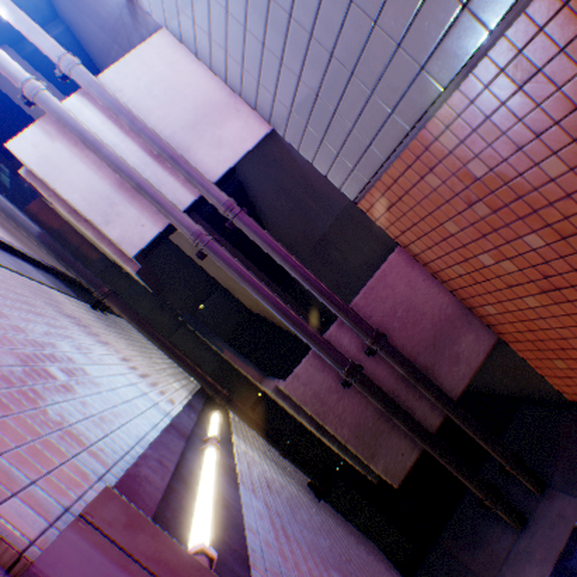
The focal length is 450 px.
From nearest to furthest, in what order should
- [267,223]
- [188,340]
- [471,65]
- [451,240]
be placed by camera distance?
[471,65], [451,240], [267,223], [188,340]

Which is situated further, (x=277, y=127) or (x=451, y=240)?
(x=277, y=127)

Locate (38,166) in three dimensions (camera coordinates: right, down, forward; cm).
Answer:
(-310, -156, 604)

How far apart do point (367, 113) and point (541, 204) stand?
204 centimetres

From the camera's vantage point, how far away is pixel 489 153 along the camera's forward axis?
3889 millimetres

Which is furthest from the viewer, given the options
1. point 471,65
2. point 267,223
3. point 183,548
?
point 267,223

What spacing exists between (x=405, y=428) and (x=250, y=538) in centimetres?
346

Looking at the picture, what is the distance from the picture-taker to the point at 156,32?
6850mm

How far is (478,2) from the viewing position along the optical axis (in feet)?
9.54

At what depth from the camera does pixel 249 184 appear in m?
9.17

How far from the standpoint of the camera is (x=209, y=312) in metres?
12.9

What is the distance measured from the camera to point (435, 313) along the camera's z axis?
21.2ft

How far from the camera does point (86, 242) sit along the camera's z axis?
51.8ft

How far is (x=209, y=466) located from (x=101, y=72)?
9920 mm

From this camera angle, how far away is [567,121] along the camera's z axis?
3.08m

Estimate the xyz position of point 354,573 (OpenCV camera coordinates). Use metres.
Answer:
(0.64, 2.66, 4.28)

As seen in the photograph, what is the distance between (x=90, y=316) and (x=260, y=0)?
434 centimetres

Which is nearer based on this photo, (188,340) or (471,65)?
(471,65)

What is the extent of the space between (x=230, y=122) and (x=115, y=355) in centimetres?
355

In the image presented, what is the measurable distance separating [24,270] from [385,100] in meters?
4.28

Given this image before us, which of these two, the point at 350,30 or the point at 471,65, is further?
the point at 350,30

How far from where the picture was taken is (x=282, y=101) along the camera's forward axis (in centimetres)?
579

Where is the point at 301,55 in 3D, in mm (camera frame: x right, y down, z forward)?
(154, -2531, 4782)
